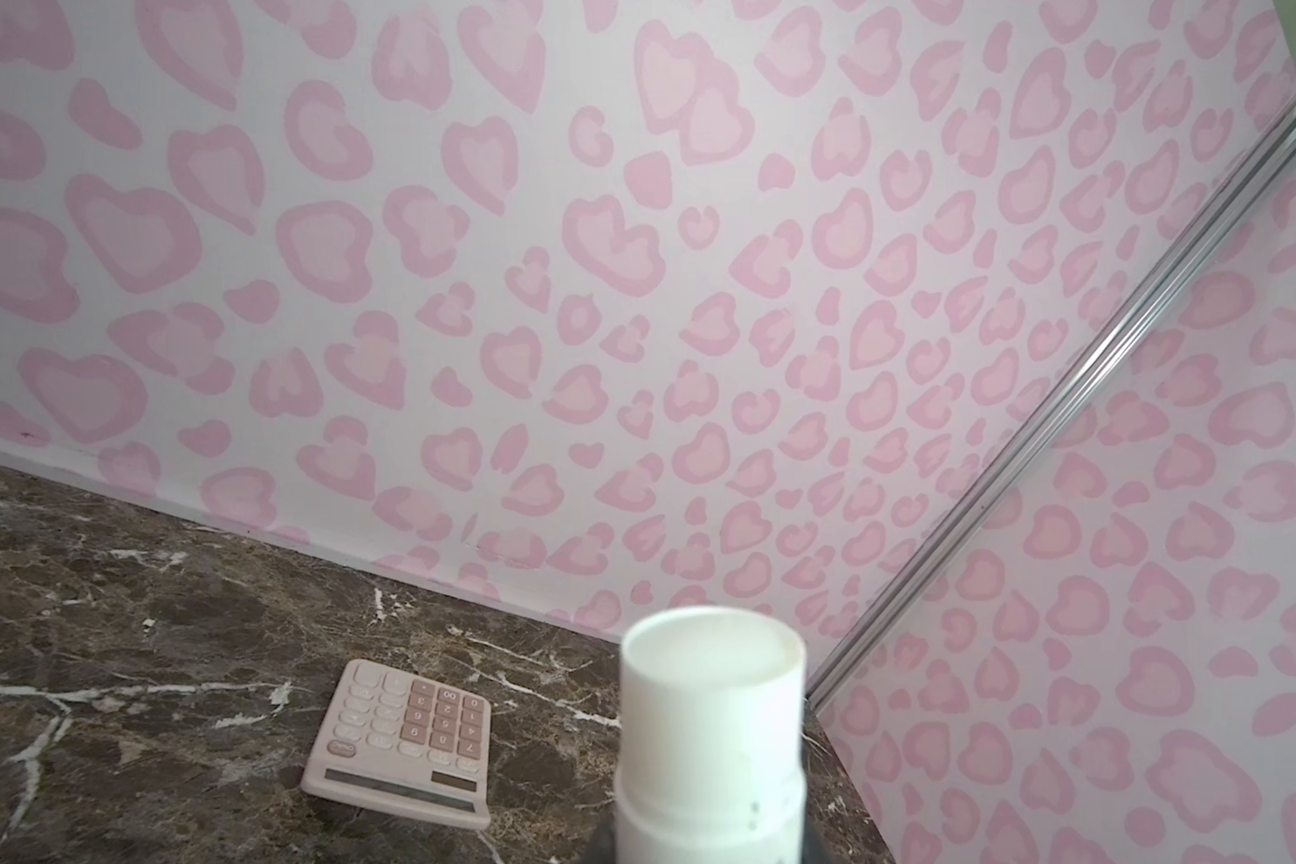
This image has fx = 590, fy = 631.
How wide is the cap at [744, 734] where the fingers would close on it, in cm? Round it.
2cm
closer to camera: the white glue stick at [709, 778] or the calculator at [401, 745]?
the white glue stick
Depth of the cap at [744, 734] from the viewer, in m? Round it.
0.07m
